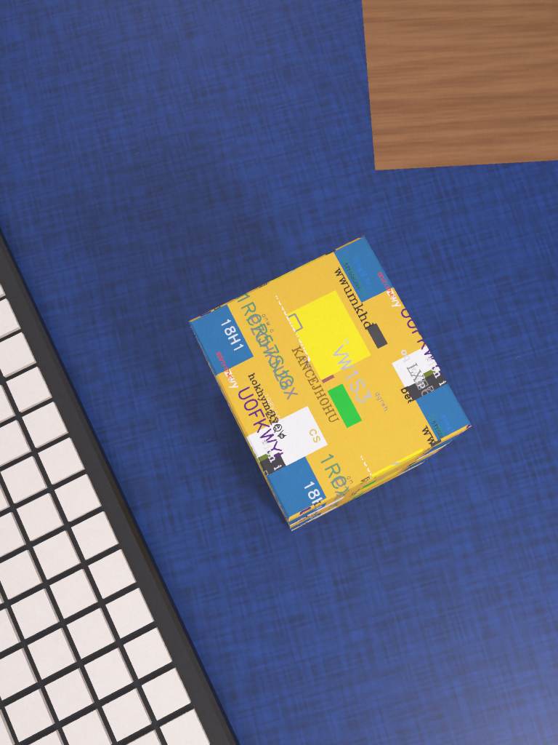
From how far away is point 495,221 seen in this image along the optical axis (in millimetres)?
423

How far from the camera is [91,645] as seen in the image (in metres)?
0.37

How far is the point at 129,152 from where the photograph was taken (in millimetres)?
436

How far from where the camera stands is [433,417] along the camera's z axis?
11.00 inches

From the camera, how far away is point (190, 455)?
40.1cm

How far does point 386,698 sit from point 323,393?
171mm

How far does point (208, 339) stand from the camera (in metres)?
0.29

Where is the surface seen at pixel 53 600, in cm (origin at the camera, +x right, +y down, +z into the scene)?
(-10.1, 10.2, 37.4)

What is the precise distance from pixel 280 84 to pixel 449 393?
0.23m

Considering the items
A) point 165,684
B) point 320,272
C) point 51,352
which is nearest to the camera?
point 320,272

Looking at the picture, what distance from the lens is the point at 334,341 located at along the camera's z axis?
0.938ft

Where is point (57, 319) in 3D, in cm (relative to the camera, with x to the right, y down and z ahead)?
(-11.1, -2.6, 41.7)

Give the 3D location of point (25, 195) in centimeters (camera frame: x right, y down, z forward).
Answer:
(-13.2, -9.2, 43.2)

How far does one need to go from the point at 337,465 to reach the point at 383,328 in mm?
50

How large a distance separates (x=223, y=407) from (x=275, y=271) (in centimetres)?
7.4

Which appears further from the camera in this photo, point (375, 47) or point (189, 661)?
point (375, 47)

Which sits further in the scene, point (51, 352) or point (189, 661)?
point (51, 352)

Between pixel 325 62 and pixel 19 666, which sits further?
pixel 325 62

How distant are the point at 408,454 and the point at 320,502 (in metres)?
0.03

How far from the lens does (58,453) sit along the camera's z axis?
0.39 metres

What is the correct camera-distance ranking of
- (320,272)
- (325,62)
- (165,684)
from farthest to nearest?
(325,62)
(165,684)
(320,272)

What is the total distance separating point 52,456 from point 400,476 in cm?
16.3

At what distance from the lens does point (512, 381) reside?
15.93 inches
